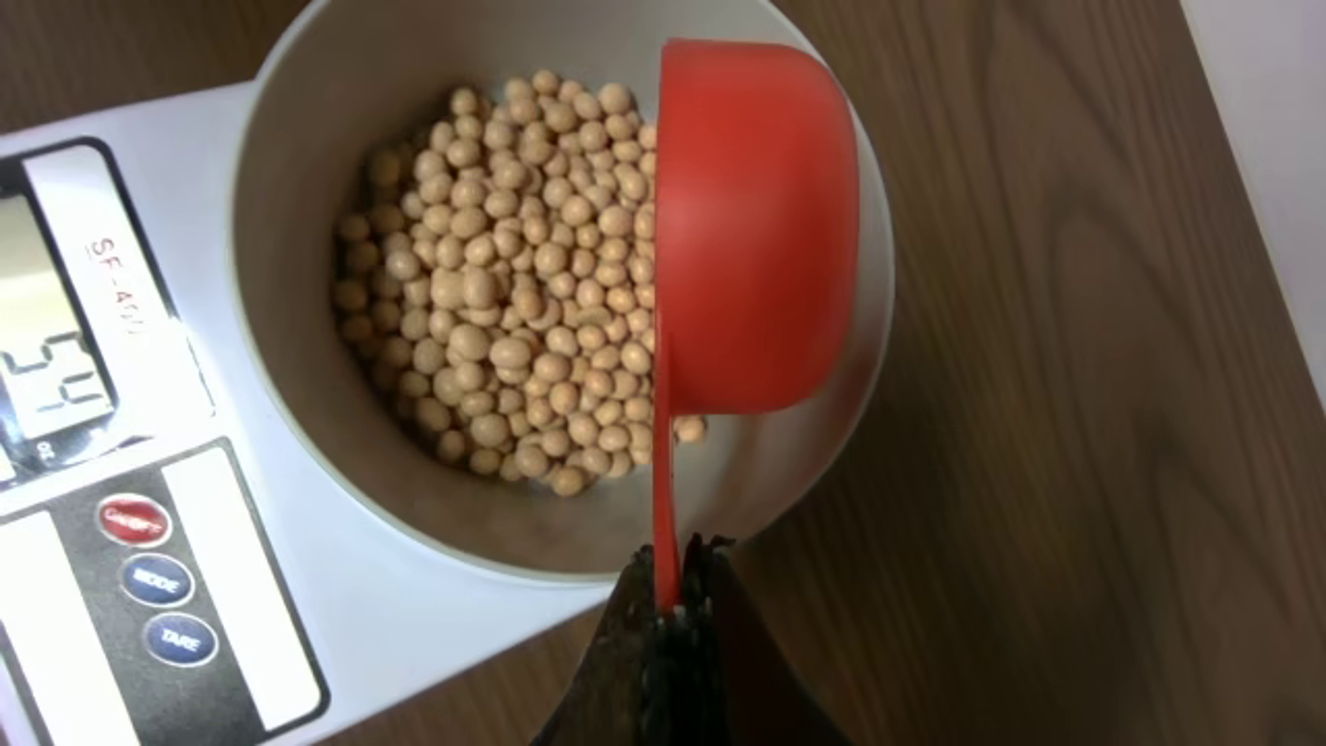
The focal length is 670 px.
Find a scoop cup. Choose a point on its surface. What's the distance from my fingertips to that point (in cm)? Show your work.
Where the fingertips would meet: pixel (655, 616), depth: about 9.5 cm
Scoop cup: pixel (757, 228), depth: about 8.9 cm
Forward = object depth - fingertip depth = 8.9 - 9.5 = -0.6 cm
Right of the fingertips: about 1.4 cm
Down from the fingertips: about -5.4 cm
Distance = sqrt(forward^2 + right^2 + down^2) = sqrt((-0.6)^2 + 1.4^2 + (-5.4)^2) = 5.6 cm
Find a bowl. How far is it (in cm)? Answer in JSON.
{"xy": [280, 187], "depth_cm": 11.3}
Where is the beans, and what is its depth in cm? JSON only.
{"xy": [498, 311], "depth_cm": 14.2}
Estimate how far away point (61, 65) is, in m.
0.167
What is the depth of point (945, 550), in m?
0.236
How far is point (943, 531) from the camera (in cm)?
23.7
